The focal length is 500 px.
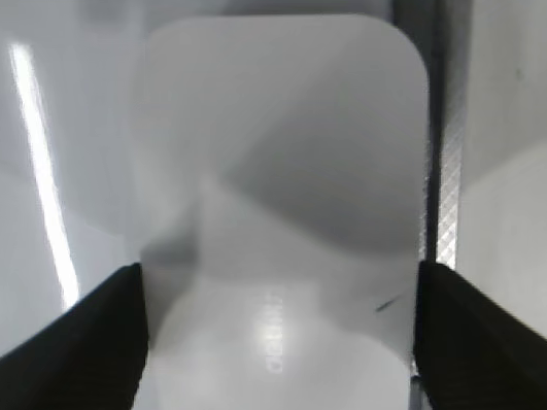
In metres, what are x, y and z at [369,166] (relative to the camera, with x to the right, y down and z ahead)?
(0.019, -0.008, 0.099)

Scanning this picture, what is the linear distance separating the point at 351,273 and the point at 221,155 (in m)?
0.036

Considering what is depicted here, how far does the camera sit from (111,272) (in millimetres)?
154

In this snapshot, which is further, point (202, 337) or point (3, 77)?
point (3, 77)

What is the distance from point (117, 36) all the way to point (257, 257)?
69mm

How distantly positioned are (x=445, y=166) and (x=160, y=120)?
0.075m

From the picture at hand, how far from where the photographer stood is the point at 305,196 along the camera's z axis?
0.335ft

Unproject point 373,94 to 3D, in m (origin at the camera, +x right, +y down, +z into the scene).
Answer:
(0.019, -0.021, 0.097)

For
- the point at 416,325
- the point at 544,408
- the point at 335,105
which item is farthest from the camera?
the point at 416,325

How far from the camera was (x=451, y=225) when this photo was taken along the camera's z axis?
139 millimetres

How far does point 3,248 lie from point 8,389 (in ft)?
0.315

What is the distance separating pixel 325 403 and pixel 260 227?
1.82 inches

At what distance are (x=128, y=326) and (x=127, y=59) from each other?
0.068m

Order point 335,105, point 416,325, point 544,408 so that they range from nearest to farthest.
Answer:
1. point 544,408
2. point 335,105
3. point 416,325

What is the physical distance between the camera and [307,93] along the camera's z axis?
0.322 ft

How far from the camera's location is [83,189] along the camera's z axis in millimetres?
146

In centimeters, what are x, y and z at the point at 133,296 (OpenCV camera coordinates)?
(-3.0, 1.9, 10.8)

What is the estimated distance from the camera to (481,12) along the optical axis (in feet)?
0.402

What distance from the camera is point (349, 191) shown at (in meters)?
0.101

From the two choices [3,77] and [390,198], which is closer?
[390,198]

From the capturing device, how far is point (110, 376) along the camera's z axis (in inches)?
3.85

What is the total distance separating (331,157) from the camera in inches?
3.93

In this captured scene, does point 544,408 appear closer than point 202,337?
Yes
